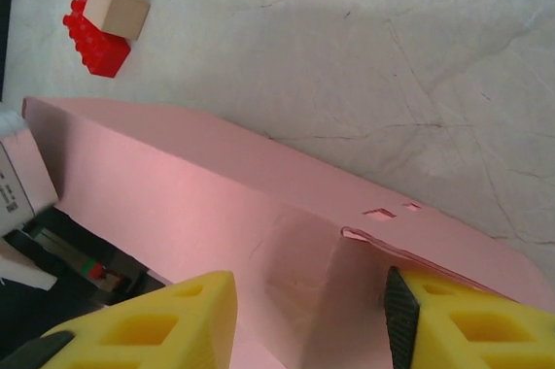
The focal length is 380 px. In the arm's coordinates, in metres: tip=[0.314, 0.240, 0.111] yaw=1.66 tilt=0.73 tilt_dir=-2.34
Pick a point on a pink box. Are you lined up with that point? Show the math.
Pink box: at (194, 193)
Going straight down, the gripper lands at: (315, 288)
Offset right in the picture ≈ -0.040 m
Offset up in the picture ≈ 0.023 m
Picture right, in the arm's axes = (cos(yaw), sin(yaw)) = (cos(1.66), sin(1.66)) = (-0.089, 0.996)
Picture up, in the arm's axes = (-sin(yaw), cos(yaw)) = (-0.996, -0.089)
Move = offset right × picture right + offset up × picture up = -0.040 × (-0.089, 0.996) + 0.023 × (-0.996, -0.089) = (-0.019, -0.042) m
New position = tip + move = (0.314, 0.240) + (-0.019, -0.042) = (0.295, 0.198) m
Length of the move = √((-0.019)² + (-0.042)²) = 0.046 m
Lined up (within 0.02 m)? 0.046 ≥ 0.02, so no
